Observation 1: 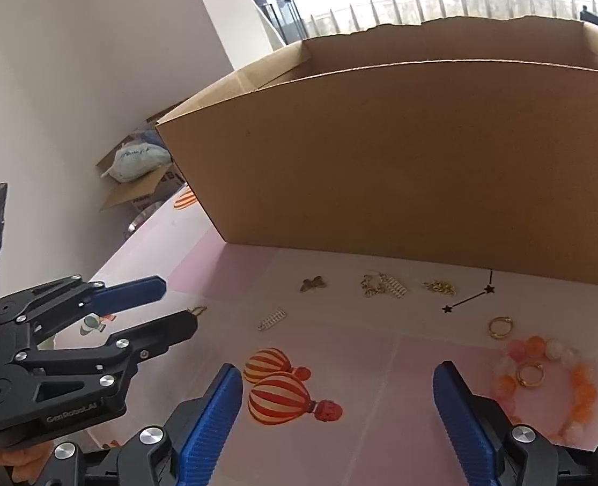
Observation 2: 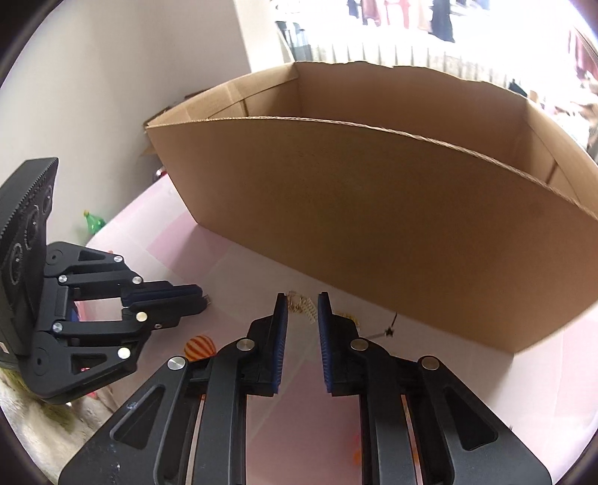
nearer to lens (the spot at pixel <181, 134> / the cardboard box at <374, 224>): cardboard box at <374, 224>
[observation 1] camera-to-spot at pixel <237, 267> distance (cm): 23.8
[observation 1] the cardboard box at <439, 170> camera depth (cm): 13.5
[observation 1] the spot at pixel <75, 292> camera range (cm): 17.2
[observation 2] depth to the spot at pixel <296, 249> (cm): 14.9
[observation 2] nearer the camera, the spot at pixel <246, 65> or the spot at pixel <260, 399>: spot at pixel <260, 399>
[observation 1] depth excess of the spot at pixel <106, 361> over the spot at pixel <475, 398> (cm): 6.0
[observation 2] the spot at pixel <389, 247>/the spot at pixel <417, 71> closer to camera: spot at pixel <389, 247>
